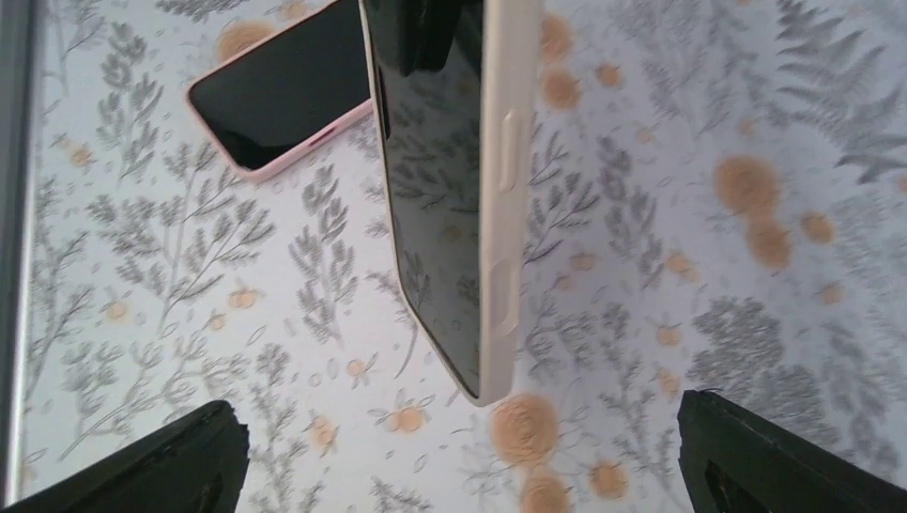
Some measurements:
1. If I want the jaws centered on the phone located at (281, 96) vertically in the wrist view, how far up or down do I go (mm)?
43 millimeters up
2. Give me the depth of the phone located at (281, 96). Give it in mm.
~277 millimeters
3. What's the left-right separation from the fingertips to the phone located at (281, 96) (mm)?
113 millimeters left
